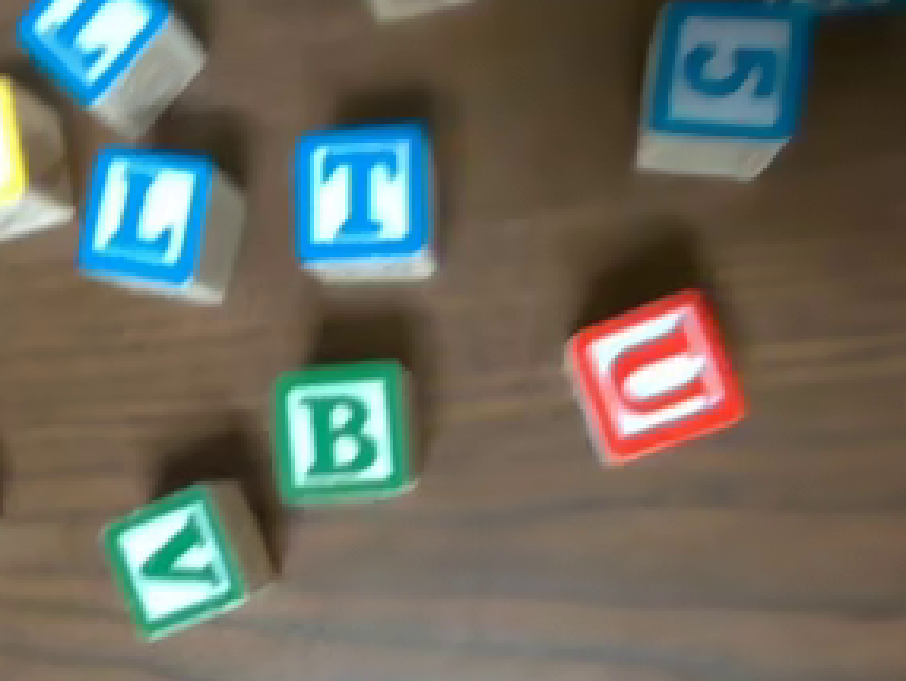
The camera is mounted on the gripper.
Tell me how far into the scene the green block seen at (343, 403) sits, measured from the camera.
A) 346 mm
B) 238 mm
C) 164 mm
B) 238 mm
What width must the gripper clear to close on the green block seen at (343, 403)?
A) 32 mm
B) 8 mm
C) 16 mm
A) 32 mm
